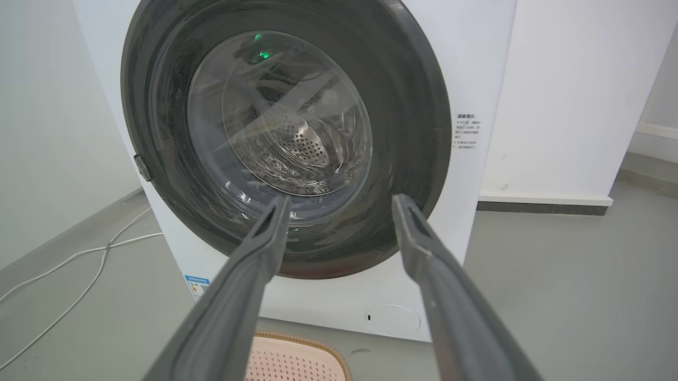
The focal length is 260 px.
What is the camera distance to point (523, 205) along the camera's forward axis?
1.040 m

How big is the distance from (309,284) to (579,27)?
3.436 feet

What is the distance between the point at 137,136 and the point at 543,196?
128.0cm

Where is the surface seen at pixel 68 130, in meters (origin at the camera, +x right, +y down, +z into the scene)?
(-1.064, -0.221, 0.997)

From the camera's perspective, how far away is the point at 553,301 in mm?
678

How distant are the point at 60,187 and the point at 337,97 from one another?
4.131 feet

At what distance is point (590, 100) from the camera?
81.7 centimetres

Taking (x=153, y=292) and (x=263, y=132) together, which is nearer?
(x=263, y=132)

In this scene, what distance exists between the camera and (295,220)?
1.597ft

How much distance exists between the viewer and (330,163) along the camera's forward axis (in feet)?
1.546

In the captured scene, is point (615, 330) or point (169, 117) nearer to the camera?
point (169, 117)

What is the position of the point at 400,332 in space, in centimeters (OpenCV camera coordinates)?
(14.3, 33.2, 59.3)

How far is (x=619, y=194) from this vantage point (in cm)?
108.8

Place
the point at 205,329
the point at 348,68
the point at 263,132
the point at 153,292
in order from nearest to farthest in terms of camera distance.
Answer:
the point at 205,329 < the point at 348,68 < the point at 263,132 < the point at 153,292

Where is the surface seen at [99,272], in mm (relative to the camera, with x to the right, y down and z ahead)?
(-868, 314, 924)

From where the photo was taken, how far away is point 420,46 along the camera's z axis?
290 millimetres

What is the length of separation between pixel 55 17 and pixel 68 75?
0.203 metres

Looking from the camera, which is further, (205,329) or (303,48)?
(303,48)

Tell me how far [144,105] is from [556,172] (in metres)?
1.245

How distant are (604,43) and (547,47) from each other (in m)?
0.156

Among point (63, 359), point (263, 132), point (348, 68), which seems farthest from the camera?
point (63, 359)

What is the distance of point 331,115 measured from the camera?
1.389ft

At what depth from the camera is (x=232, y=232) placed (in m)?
0.503
